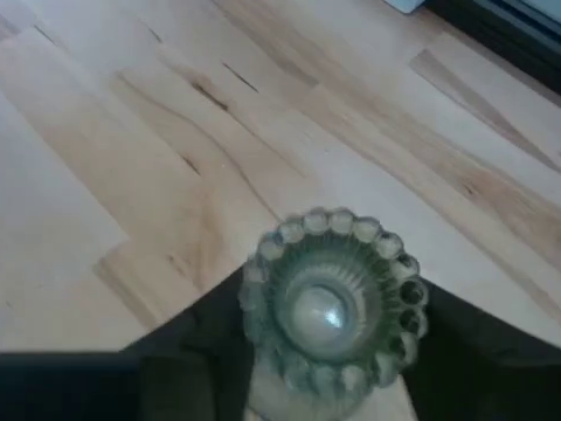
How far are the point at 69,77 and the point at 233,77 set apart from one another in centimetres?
9.2

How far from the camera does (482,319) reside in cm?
6.8

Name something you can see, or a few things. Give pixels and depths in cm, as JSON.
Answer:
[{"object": "grey-green candle stick holder", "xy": [334, 297], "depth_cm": 8.0}]

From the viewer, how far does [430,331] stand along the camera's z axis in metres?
0.072

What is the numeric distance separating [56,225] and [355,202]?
143mm

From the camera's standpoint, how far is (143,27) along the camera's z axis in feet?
0.760

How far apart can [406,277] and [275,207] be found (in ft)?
0.362

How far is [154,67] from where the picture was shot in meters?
0.219

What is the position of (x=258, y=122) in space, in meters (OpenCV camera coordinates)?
(-0.012, -0.047, 0.204)

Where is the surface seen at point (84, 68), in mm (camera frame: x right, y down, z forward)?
(-112, -82, 218)

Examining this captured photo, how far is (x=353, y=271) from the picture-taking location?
81 millimetres

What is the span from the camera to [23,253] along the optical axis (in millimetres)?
172

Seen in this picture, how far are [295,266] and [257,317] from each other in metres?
0.013

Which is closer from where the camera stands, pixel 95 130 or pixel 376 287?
pixel 376 287

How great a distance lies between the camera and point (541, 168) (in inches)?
7.69

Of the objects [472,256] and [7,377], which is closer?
[7,377]

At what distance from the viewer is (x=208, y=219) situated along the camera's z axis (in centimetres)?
18.0

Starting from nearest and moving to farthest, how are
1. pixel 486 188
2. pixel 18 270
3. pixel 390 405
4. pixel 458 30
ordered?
1. pixel 390 405
2. pixel 18 270
3. pixel 486 188
4. pixel 458 30
